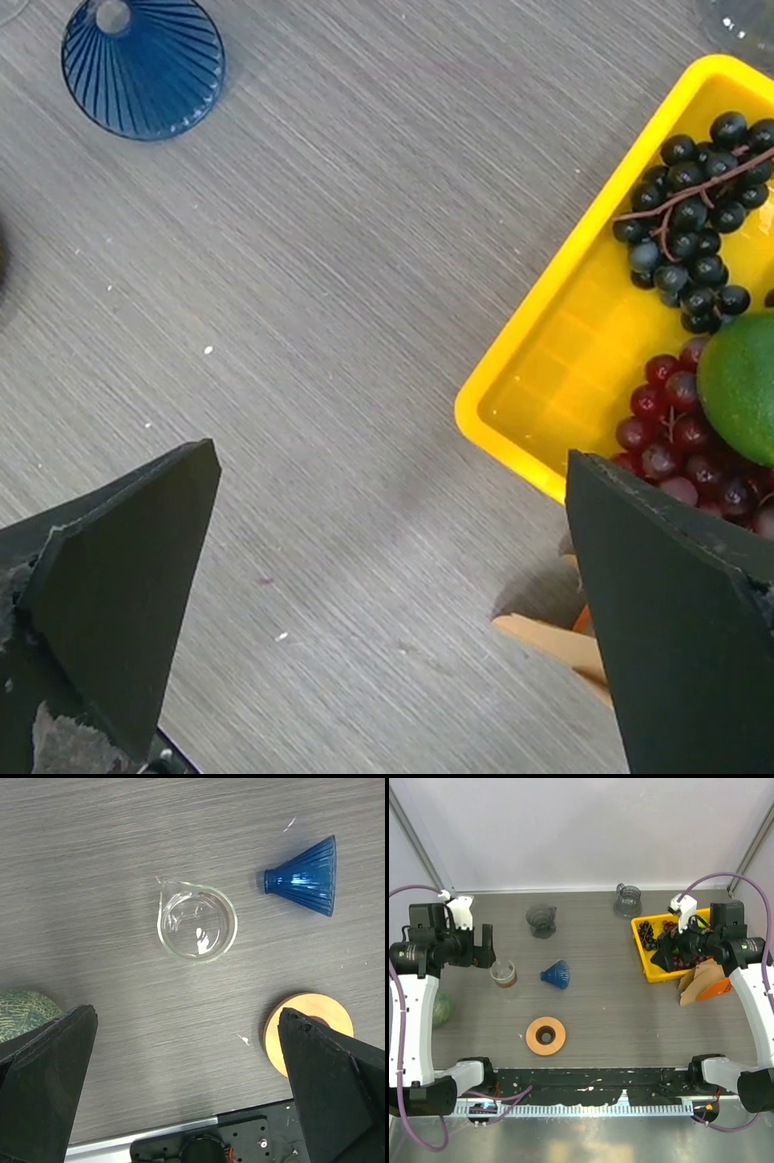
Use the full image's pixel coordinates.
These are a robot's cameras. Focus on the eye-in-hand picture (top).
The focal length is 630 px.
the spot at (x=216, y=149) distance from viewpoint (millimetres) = 419
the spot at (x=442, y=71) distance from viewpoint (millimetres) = 408
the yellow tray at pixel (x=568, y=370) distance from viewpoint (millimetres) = 385
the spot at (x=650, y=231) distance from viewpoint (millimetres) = 357
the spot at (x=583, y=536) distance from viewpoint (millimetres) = 134
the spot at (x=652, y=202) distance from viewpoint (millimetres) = 344
